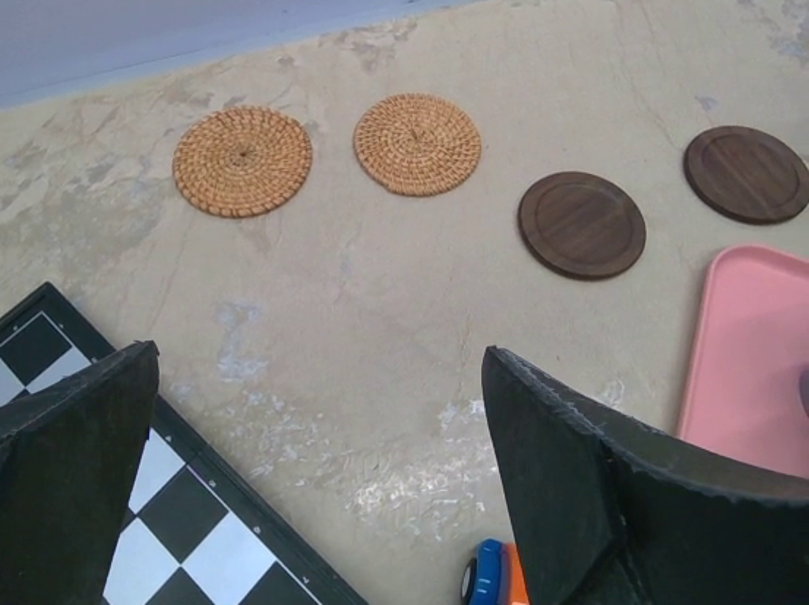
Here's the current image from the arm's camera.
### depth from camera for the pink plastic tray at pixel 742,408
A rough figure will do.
346mm.

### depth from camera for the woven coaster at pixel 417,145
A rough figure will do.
444mm.

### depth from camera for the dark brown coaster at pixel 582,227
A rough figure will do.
405mm.

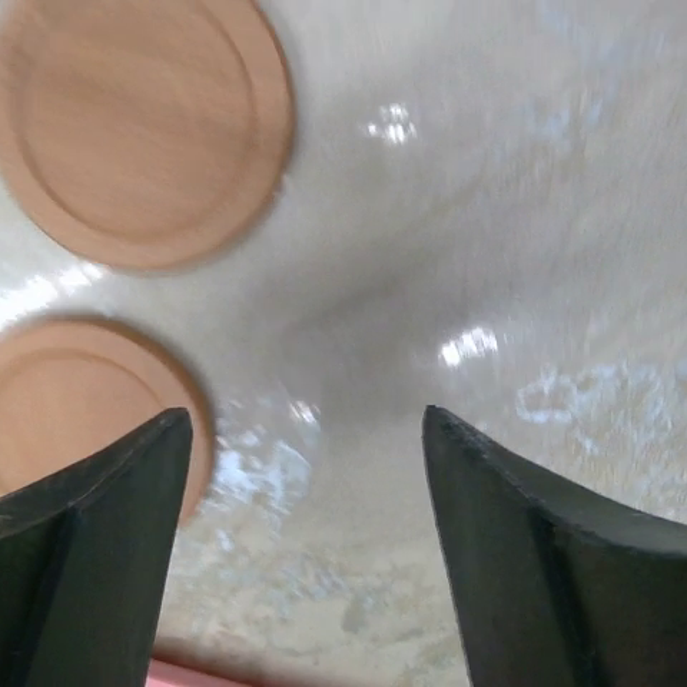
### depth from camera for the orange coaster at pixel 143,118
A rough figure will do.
160mm.

